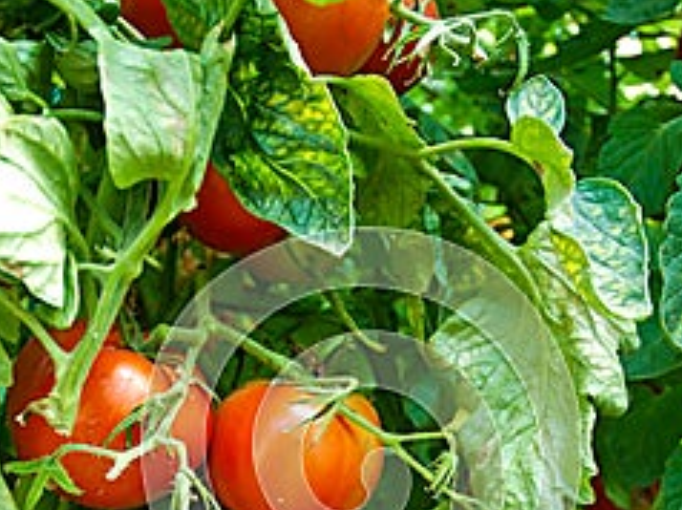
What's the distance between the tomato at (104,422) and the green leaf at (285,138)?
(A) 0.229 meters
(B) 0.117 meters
(B)
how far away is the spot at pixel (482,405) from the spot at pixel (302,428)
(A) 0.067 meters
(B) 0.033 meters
(A)
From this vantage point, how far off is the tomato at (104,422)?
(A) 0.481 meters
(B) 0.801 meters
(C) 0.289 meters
(B)
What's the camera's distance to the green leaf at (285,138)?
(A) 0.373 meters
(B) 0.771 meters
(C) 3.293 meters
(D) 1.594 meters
(B)
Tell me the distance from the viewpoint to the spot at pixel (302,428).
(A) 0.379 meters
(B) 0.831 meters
(B)
